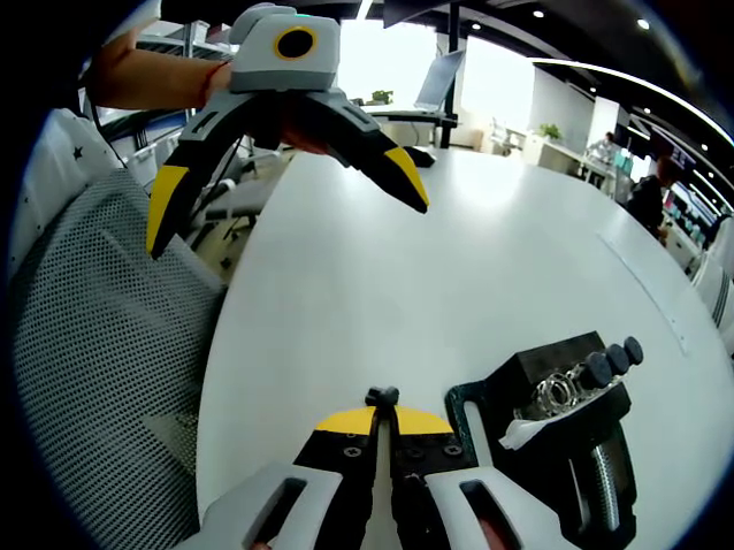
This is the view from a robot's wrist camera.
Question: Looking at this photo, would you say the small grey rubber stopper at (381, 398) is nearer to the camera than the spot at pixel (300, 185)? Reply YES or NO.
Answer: YES.

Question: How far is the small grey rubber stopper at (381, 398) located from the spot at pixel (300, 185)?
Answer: 14.0 inches.

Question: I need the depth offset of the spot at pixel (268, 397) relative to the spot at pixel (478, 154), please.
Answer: -19.4 inches.

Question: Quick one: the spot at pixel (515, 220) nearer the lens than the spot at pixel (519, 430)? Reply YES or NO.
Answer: NO.

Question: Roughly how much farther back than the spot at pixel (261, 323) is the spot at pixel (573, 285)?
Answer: 1.2 inches.

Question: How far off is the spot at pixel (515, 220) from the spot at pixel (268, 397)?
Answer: 14.2 inches.

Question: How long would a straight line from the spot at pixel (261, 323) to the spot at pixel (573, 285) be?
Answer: 12.2 inches.

